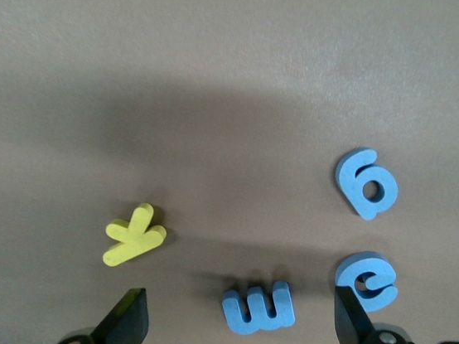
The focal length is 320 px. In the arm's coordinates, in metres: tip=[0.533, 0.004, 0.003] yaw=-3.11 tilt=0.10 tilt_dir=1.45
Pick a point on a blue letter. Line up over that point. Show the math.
Blue letter: at (258, 307)
Spot straight below the gripper: (242, 283)
Offset right in the image ≈ 0.009 m
Offset up in the image ≈ -0.010 m
Image right, in the arm's axes = (cos(yaw), sin(yaw)) = (cos(-3.11), sin(-3.11)) = (-1.000, -0.032)
Image up, in the arm's axes = (-sin(yaw), cos(yaw)) = (0.032, -1.000)
Move = offset right · image right + offset up · image up = 0.009 · (-1.000, -0.032) + (-0.010) · (0.032, -1.000) = (-0.009, 0.010) m
New position = tip + move = (0.533, 0.004) + (-0.009, 0.010) = (0.524, 0.014) m
Distance to move = √((-0.009)² + 0.010²) = 0.013 m
Already lined up (within 0.02 m)? 0.013 < 0.02, so yes
